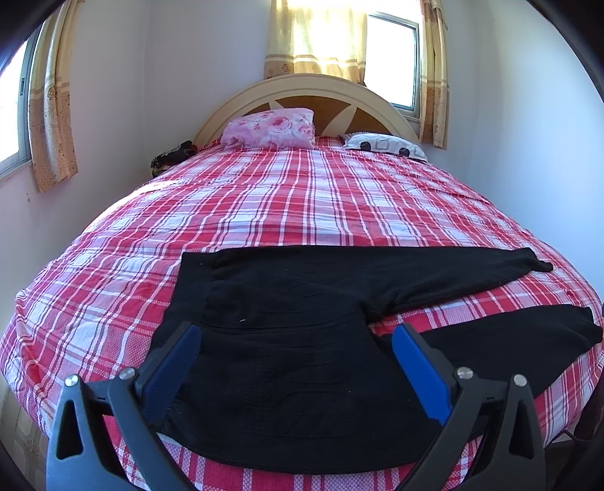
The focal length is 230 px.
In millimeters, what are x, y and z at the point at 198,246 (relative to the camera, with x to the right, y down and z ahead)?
(-166, -22, 378)

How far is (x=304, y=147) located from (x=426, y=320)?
113.6 cm

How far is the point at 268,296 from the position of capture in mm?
293

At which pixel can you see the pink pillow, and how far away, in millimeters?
(270, 128), 1135 millimeters

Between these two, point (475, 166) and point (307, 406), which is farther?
point (475, 166)

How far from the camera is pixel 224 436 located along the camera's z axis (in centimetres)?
14.8

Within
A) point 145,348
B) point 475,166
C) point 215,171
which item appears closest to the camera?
point 145,348

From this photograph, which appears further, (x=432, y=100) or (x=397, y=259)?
(x=432, y=100)

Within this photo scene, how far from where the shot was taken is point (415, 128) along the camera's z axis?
1500 millimetres

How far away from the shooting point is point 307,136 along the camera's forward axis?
114.2 centimetres

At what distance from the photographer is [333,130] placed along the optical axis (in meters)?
1.539

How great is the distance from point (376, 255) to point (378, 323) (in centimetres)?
14.6

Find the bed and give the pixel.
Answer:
(302, 196)

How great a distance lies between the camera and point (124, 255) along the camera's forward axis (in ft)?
1.147

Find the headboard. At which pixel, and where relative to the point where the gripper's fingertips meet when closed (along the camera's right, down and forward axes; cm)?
(302, 85), offset (5.5, -128.1, 120.0)

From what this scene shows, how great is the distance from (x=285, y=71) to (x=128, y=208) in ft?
4.926

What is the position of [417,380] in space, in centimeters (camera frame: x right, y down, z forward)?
(5.2, 5.2, 8.0)

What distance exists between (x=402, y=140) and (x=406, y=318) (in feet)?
4.820

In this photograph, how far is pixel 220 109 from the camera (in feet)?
4.651

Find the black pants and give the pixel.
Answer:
[287, 340]

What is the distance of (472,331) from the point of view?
21.1cm
